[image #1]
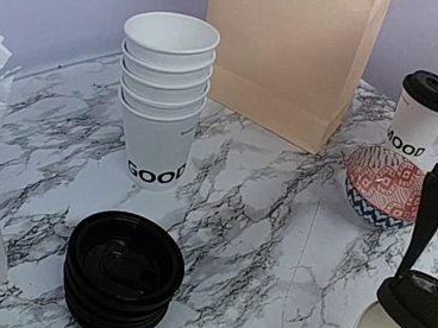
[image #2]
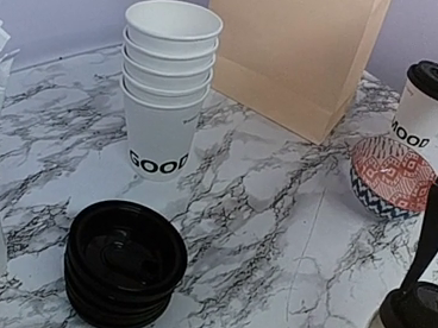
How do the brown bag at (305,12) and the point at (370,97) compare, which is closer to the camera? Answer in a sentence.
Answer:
Comparing how far the brown bag at (305,12) and the point at (370,97) are from the camera, the nearer is the brown bag at (305,12).
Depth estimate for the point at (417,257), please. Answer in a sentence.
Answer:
Relative to the camera, the point at (417,257) sits at a depth of 0.201 meters.
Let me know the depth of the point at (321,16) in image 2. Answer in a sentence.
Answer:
The image puts the point at (321,16) in image 2 at a depth of 0.432 meters.
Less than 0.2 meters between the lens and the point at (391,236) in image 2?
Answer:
no
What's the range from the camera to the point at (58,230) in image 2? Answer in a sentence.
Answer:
The scene depth at the point at (58,230) in image 2 is 0.367 meters.
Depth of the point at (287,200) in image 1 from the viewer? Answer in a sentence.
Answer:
The point at (287,200) in image 1 sits 0.467 meters from the camera.
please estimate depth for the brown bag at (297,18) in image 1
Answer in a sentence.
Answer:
Judging by eye, the brown bag at (297,18) in image 1 is 0.450 meters from the camera.
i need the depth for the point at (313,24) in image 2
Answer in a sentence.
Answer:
The range from the camera to the point at (313,24) in image 2 is 0.444 meters.
